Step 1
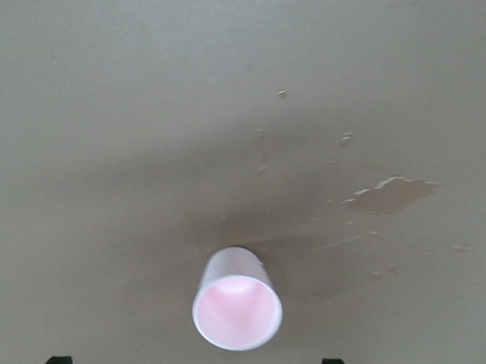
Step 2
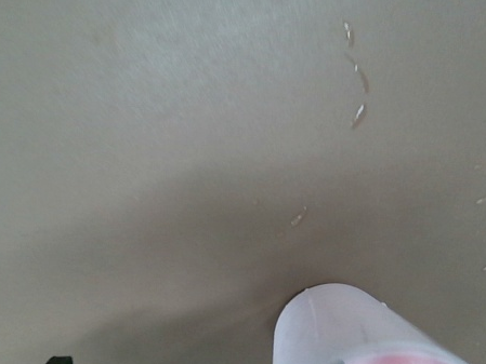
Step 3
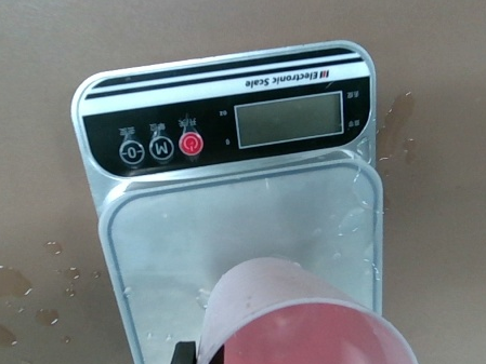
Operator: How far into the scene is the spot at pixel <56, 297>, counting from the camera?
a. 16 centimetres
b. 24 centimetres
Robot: b. 24 centimetres
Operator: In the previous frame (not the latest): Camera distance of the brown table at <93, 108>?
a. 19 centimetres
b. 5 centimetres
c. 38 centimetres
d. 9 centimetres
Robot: a. 19 centimetres
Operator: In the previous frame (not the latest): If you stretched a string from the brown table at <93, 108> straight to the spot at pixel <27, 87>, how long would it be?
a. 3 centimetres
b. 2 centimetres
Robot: a. 3 centimetres
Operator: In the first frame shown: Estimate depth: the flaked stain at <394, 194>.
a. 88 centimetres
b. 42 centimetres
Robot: b. 42 centimetres
